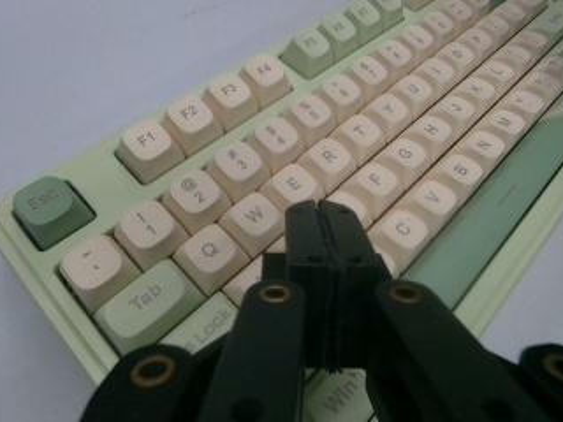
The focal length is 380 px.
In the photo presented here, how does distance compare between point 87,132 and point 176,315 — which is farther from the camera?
point 87,132

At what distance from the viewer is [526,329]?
143 millimetres

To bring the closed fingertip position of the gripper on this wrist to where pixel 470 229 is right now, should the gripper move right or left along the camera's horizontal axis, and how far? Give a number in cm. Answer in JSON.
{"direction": "right", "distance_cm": 5.8}

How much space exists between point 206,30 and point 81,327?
19.1cm

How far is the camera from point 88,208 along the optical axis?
129mm

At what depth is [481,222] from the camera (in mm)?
135

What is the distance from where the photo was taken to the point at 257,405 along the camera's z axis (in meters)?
0.048

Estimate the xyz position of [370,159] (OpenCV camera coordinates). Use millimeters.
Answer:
(35, -21, 152)

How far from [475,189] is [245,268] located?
94 millimetres

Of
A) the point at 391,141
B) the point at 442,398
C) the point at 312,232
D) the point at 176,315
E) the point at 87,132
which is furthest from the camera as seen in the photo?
the point at 87,132

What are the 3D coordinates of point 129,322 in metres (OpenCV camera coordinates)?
(-0.042, 0.031, 0.105)

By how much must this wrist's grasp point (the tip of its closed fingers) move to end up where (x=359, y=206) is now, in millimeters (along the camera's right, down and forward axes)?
(19, -9, 19)

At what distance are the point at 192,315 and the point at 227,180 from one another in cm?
4.7

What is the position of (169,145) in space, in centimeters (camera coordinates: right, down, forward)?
(-3.9, -2.3, 13.4)

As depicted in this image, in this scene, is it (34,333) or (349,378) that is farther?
(34,333)

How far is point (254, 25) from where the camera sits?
0.785ft

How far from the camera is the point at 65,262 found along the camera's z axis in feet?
0.359

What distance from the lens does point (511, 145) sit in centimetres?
15.8

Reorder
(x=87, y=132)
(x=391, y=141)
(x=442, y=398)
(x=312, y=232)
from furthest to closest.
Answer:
(x=87, y=132), (x=391, y=141), (x=312, y=232), (x=442, y=398)

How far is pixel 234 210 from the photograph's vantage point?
12.7 centimetres

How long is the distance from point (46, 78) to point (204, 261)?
16.0 cm

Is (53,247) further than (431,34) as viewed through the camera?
No

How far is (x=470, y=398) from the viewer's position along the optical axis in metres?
0.046

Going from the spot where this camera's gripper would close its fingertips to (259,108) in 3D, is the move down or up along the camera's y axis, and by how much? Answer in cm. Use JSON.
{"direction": "up", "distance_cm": 5.0}

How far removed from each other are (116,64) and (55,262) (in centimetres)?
13.9

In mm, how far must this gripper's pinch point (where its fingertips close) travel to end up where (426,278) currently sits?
42
